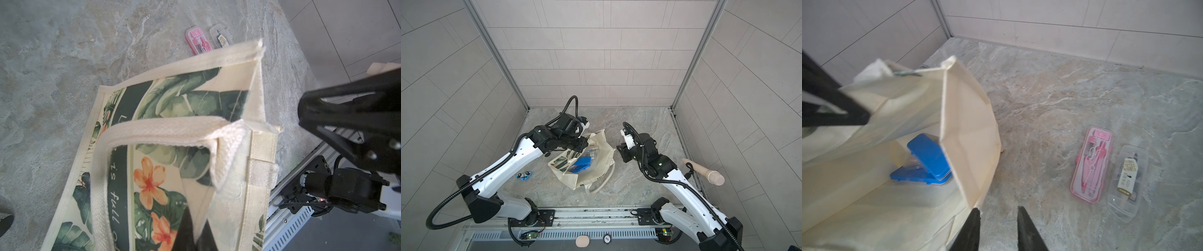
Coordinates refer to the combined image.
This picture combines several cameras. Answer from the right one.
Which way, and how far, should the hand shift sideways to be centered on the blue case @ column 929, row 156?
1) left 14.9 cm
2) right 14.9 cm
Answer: 1
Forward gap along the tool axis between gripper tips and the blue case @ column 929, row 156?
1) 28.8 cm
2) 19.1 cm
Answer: 2
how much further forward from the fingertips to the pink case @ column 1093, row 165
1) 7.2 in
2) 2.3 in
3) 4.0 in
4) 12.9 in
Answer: 1
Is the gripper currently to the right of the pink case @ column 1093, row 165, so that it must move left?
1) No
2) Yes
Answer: 1
